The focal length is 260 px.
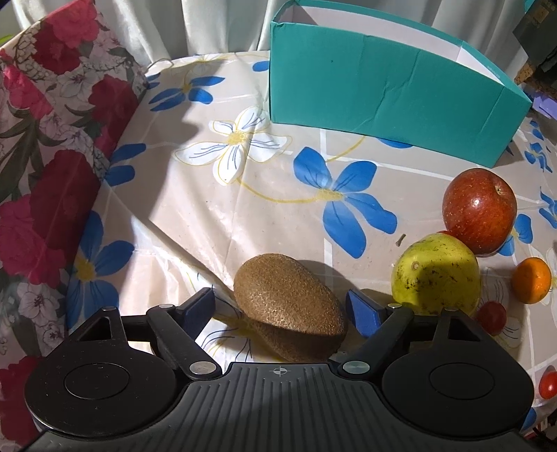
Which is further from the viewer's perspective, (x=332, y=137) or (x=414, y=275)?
(x=332, y=137)

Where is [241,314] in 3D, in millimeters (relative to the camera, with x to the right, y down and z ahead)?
(-23, 53, 155)

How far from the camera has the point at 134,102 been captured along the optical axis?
27.5cm

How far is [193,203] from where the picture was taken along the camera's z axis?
7.83 inches

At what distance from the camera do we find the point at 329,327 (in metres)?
0.116

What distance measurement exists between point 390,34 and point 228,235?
38.5 centimetres

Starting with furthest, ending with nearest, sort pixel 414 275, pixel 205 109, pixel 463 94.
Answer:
pixel 205 109 → pixel 463 94 → pixel 414 275

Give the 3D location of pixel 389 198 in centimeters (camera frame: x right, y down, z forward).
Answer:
(9.4, -2.6, 20.6)

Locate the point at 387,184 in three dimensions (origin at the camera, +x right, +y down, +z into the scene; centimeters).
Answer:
(9.6, -4.0, 21.5)

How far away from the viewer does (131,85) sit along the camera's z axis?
10.39 inches

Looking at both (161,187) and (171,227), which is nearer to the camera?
(171,227)

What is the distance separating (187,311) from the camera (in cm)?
10.4

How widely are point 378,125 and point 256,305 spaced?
21.1 cm

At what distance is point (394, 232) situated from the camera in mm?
189

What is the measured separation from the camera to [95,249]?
0.574ft

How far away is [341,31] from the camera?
0.159m

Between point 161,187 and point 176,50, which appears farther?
point 176,50

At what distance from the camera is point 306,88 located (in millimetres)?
214

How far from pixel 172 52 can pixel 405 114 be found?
0.405m

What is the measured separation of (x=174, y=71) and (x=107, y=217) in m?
0.287

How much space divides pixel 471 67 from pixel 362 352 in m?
0.432

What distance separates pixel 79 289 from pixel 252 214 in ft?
0.501

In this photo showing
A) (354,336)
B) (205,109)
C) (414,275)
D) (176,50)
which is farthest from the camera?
(176,50)
